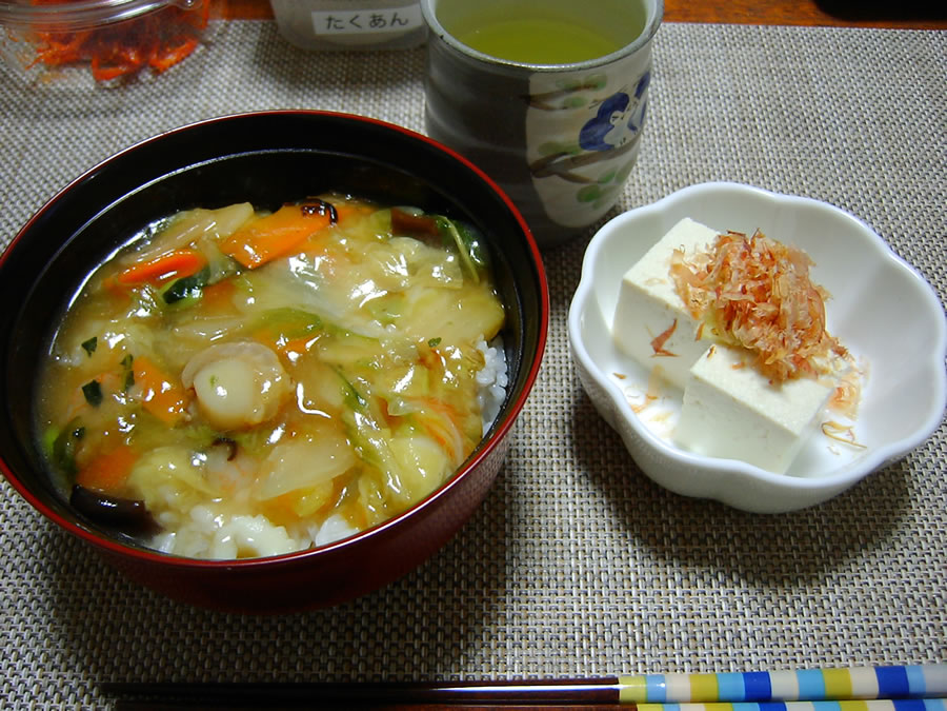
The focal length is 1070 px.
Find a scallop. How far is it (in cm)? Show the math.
Location: (237, 383)
Edge pixels: (181, 376), (290, 391)
Size in the image = √((290 - 181)² + (391 - 376)²) = 110 px
Physical size ≈ 2.7 cm
Depth = focal length · physical size / size in the image = 1070 · 2.7 / 110 = 26.3 cm
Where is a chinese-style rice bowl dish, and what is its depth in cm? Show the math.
Location: (274, 374)
Edge pixels: (43, 440), (501, 308)
Size in the image = √((501 - 43)² + (440 - 308)²) = 477 px
Physical size ≈ 12.1 cm
Depth = focal length · physical size / size in the image = 1070 · 12.1 / 477 = 27.1 cm
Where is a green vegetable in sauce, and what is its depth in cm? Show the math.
Location: (67, 447)
Edge pixels: (62, 471), (74, 419)
Size in the image = √((74 - 62)² + (471 - 419)²) = 53 px
Physical size ≈ 1.3 cm
Depth = focal length · physical size / size in the image = 1070 · 1.3 / 53 = 26.2 cm
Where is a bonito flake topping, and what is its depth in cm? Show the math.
Location: (761, 303)
Edge pixels: (675, 251), (832, 362)
Size in the image = √((832 - 675)² + (362 - 251)²) = 192 px
Physical size ≈ 5.3 cm
Depth = focal length · physical size / size in the image = 1070 · 5.3 / 192 = 29.5 cm
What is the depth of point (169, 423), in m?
0.264
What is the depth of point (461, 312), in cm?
28.5
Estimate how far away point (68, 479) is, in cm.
25.7
